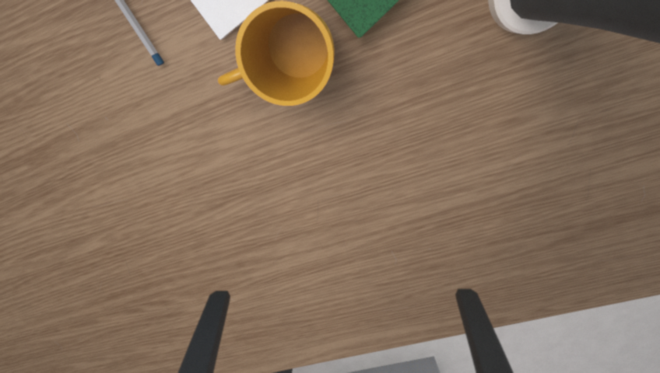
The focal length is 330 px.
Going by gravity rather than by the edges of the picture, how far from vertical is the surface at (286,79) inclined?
6°.
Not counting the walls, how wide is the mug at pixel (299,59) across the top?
8.3 cm.
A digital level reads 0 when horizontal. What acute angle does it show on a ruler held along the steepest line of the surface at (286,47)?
0°.
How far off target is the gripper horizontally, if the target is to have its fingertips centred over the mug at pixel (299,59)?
8.0 cm.
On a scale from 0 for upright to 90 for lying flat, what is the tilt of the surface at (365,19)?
90°.
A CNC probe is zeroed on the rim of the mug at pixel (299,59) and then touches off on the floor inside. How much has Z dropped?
9.8 cm.
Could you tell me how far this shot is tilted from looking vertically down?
28°.
